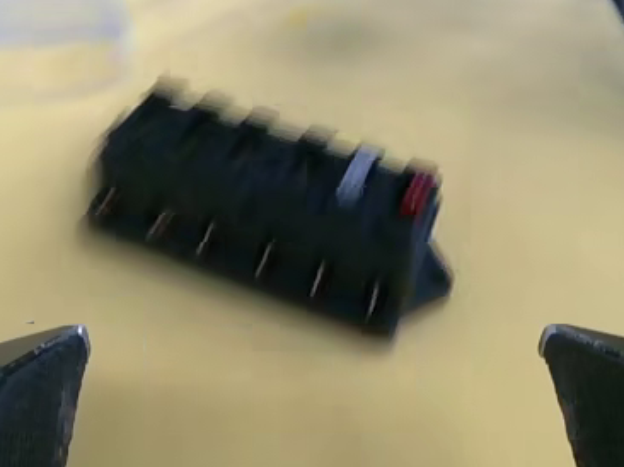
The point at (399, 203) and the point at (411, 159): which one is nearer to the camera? the point at (399, 203)
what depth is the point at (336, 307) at around 0.176 meters
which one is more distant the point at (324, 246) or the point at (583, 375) the point at (324, 246)
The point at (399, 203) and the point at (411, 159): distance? around 0.068 meters
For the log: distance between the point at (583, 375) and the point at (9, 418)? around 0.074 meters
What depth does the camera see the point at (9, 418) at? around 0.068 meters
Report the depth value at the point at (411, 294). around 0.182 meters
